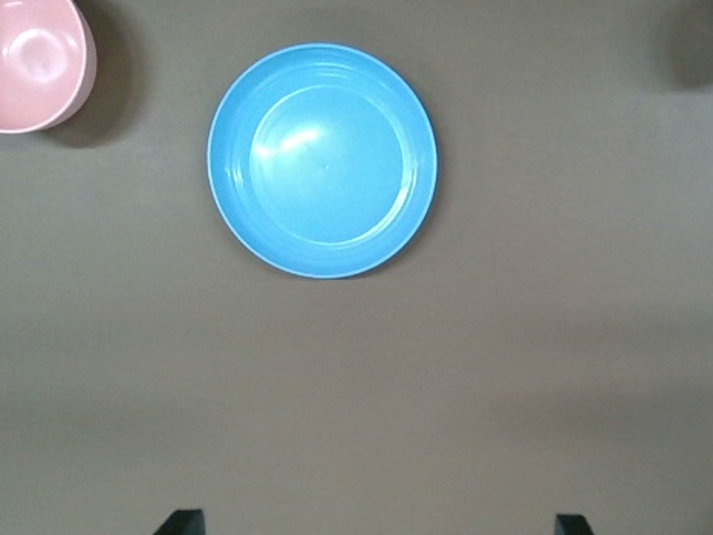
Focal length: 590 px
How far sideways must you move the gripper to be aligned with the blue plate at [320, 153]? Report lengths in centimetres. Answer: left 7.8 cm
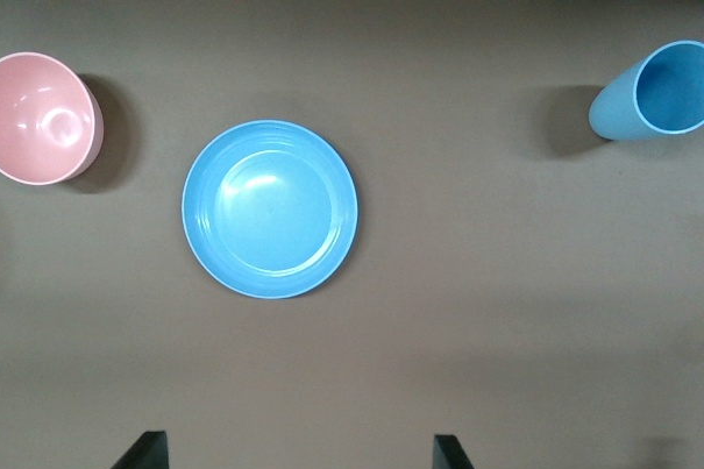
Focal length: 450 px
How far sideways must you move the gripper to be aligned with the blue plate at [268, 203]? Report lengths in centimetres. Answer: left 6.2 cm
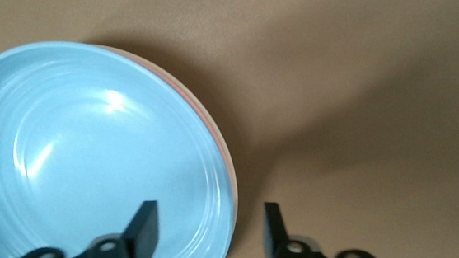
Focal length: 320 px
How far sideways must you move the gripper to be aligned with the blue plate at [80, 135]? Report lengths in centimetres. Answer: left 9.9 cm
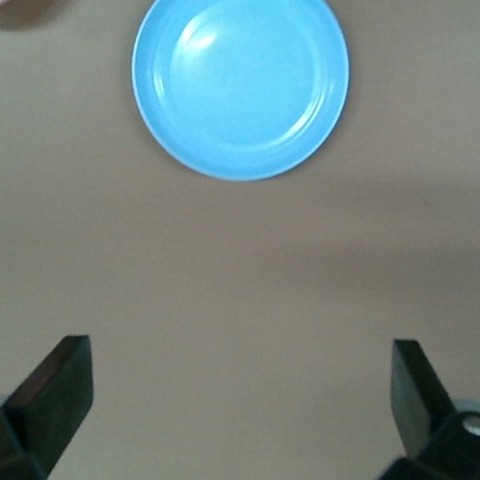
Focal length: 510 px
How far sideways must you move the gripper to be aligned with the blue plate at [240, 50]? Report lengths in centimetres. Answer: left 2.3 cm
